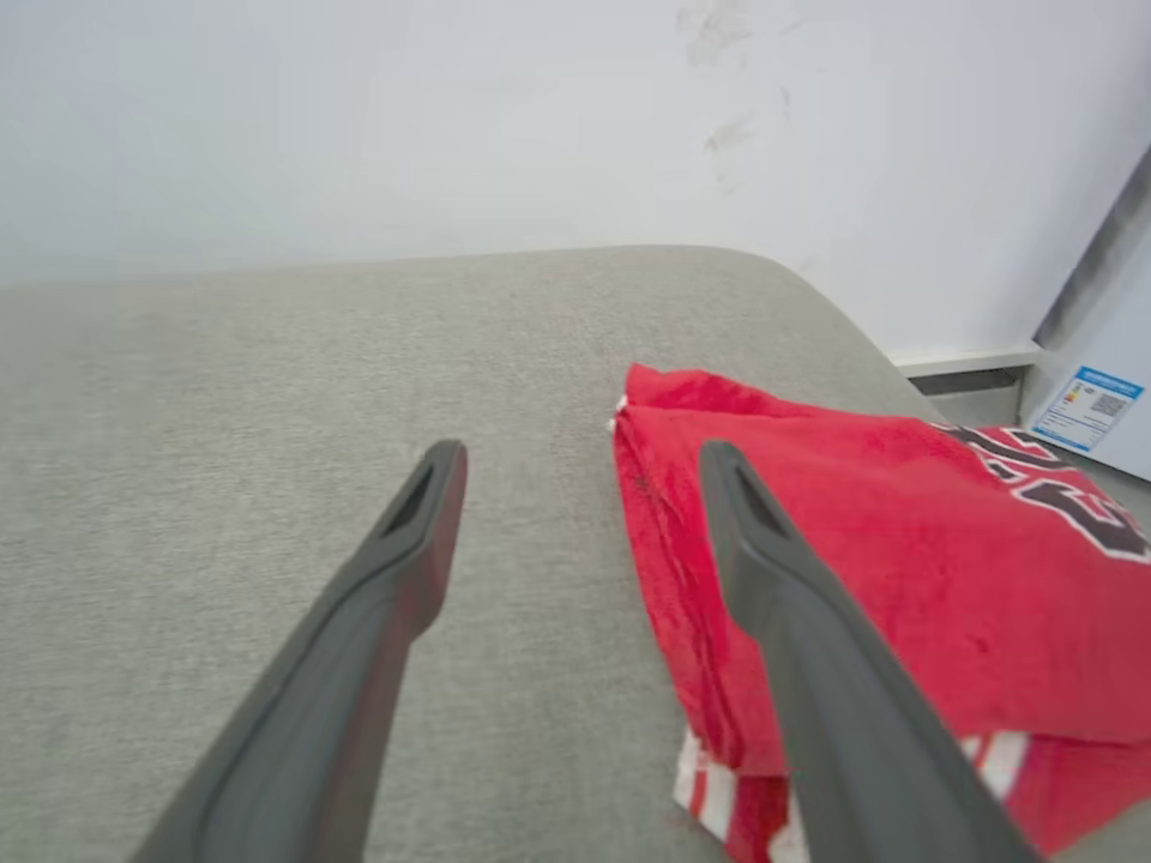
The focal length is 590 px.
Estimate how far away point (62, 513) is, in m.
0.210
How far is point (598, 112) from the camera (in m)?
0.518
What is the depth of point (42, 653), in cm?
17.2
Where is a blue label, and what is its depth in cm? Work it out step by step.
Location: (1088, 406)
Endpoints: (1064, 387), (1109, 429)
Apparent size = √((1109 - 1064)² + (429 - 387)²) = 62 px
True size ≈ 7.6 cm
Depth = focal length × true size / apparent size = 590 × 7.6 / 62 = 72.3 cm
